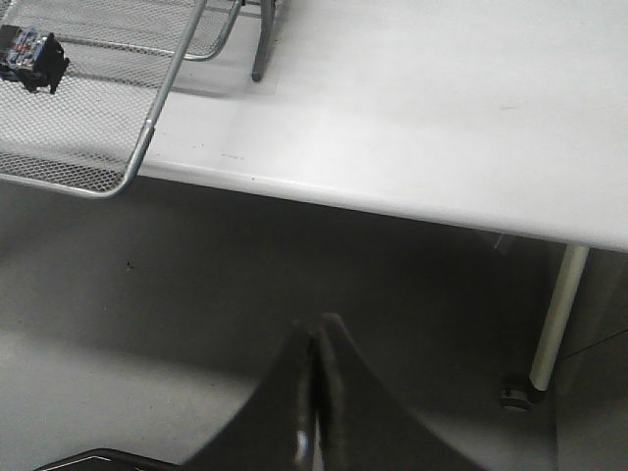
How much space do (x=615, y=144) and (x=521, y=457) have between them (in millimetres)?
767

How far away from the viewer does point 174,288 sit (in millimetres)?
1173

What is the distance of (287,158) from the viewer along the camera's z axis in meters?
0.436

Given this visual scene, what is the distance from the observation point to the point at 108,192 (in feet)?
1.011

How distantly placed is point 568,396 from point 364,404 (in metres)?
0.968

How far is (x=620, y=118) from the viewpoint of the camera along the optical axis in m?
0.456

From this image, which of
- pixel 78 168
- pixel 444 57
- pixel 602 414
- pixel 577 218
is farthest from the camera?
pixel 602 414

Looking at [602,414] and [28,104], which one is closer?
[28,104]

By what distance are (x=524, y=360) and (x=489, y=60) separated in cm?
78.9

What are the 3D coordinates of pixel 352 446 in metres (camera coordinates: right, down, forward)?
(0.005, 0.029, 0.063)

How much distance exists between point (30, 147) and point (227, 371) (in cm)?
75.6

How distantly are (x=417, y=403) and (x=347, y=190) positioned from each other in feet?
2.487

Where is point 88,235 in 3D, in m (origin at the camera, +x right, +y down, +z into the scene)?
(-0.567, 0.028, 1.243)

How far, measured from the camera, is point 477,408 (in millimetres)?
1020

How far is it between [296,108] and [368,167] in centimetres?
9.3

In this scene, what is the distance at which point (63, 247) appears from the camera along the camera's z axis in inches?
48.43

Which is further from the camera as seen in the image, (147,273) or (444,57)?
(147,273)

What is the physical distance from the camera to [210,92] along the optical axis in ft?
1.542

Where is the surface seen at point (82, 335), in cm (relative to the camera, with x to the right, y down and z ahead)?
(-52.7, 25.6, 112.6)

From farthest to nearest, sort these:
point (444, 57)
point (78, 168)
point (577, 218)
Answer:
point (444, 57)
point (577, 218)
point (78, 168)

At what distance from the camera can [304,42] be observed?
0.501m

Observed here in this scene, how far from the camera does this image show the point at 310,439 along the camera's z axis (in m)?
0.068
